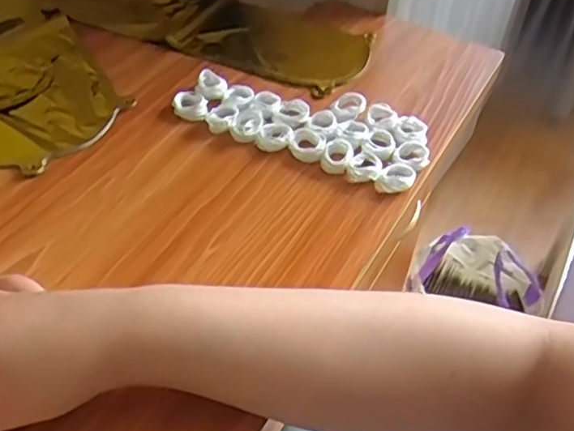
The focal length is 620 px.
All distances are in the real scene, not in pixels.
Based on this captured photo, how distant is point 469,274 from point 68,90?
893 millimetres

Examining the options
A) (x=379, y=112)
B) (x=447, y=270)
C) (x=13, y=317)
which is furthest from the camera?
(x=447, y=270)

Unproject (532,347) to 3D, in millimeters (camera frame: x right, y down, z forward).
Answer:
(134, 72, 339)

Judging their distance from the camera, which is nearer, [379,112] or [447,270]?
[379,112]

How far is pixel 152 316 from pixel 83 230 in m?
0.14

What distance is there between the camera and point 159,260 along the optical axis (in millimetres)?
431

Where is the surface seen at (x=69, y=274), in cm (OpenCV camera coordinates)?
(-14.7, 4.0, 41.7)

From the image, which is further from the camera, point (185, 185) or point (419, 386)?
point (185, 185)

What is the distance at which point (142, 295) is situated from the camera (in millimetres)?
332

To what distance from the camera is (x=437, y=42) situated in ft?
2.03

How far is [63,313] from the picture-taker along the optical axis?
1.053ft

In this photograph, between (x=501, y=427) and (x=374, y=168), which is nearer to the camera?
(x=501, y=427)

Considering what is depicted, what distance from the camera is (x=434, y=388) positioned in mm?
342

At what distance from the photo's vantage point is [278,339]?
1.065 feet

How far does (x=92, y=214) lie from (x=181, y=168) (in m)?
0.08

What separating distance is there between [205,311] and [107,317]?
1.99 inches

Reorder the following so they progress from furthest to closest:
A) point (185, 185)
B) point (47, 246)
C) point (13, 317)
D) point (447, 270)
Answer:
point (447, 270) > point (185, 185) > point (47, 246) > point (13, 317)

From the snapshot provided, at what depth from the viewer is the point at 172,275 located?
0.43m

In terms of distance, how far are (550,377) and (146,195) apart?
0.986ft

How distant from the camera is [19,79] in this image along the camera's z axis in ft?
1.84

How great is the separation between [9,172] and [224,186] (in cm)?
16.6

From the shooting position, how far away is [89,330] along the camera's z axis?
319 millimetres

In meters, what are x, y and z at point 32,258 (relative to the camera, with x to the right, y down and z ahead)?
(-0.174, 0.030, 0.422)
